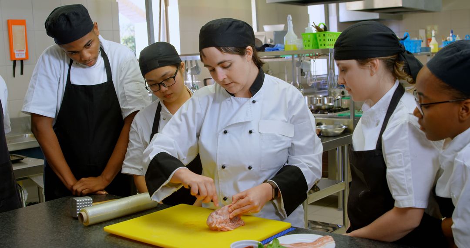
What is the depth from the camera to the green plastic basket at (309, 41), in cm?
378.3
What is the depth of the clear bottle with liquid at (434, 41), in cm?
585.2
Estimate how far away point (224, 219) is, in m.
1.473
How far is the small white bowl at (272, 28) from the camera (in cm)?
556.2
